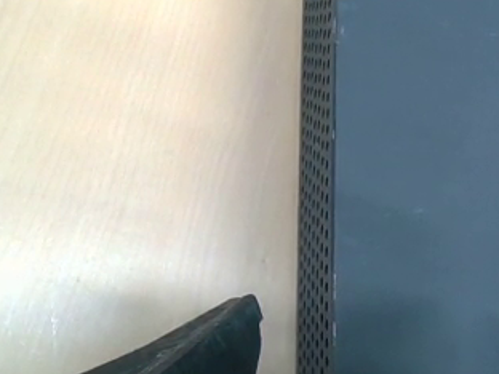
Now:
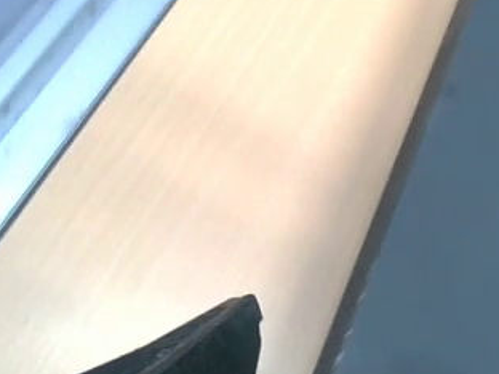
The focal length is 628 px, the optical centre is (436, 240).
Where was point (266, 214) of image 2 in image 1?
[110, 175]
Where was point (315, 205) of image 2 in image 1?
[184, 148]
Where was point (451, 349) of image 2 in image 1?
[417, 329]
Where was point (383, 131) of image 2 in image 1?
[265, 24]
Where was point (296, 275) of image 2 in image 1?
[175, 256]
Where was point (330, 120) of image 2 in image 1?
[182, 18]
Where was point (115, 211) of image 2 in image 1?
out of view
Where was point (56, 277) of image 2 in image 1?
out of view
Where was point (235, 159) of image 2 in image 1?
[43, 98]
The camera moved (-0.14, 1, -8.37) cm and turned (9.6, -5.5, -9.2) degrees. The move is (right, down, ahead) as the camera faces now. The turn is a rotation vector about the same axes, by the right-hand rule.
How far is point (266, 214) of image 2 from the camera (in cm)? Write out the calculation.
Match in image 1: (110, 175)
Lens distortion: small
Corrected for the turn = (110, 175) rotated by (-9.6, 5.5, 9.2) degrees = (191, 237)
Parallax in x = 191 - 266 = -75 px
Pixels from centre = 191 - 436 = -245 px
Depth = (focal length * move right - pixels from centre * move ahead) / parallax = (628 * (-0.14) - (-245) * (-8.37)) / (-75) = (-87.92 - 2050.65) / (-75) = -2138.57 / (-75) = 28.5 cm
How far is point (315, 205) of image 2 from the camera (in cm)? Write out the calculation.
Match in image 1: (184, 148)
Lens distortion: small
Corrected for the turn = (184, 148) rotated by (-9.6, 5.5, 9.2) degrees = (263, 222)
Parallax in x = 263 - 315 = -52 px
Pixels from centre = 263 - 436 = -173 px
Depth = (focal length * move right - pixels from centre * move ahead) / parallax = (628 * (-0.14) - (-173) * (-8.37)) / (-52) = (-87.92 - 1448.01) / (-52) = -1535.93 / (-52) = 29.5 cm
